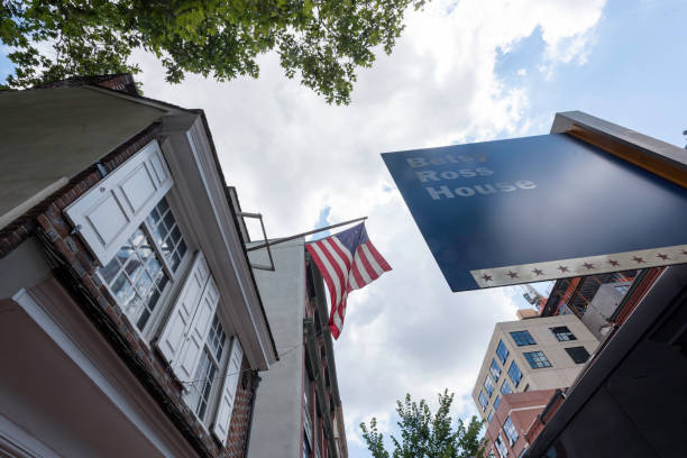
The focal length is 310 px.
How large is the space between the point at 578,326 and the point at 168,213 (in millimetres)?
53645

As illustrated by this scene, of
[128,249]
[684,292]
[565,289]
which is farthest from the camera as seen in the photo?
[565,289]

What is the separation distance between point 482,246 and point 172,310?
4532 mm

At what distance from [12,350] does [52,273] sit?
2.59 ft

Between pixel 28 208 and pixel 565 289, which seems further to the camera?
pixel 565 289

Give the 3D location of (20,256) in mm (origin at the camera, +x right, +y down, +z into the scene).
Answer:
(-2569, 219, 2484)

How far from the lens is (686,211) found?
2.56 m

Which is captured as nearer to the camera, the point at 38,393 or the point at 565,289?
the point at 38,393

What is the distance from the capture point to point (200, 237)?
6.05 meters

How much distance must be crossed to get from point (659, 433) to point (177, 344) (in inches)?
227

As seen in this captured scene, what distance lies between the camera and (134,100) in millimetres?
5617

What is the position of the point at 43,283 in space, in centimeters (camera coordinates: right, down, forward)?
(-255, 46, 265)

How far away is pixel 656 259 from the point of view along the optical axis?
2.12 meters

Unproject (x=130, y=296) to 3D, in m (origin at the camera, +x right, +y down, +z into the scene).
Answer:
(-2.81, 0.90, 4.12)

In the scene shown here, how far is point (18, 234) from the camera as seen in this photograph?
2.42m

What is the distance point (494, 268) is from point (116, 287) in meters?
4.19

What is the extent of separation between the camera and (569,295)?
39.5 metres

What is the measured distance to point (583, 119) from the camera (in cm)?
393

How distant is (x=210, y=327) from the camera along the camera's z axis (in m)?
6.21

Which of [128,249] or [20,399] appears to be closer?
[20,399]

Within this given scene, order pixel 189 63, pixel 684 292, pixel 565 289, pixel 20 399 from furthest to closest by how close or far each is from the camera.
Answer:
pixel 565 289 > pixel 189 63 > pixel 20 399 > pixel 684 292

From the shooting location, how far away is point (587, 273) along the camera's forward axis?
2.10 meters

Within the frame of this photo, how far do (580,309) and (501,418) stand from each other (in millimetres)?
17506
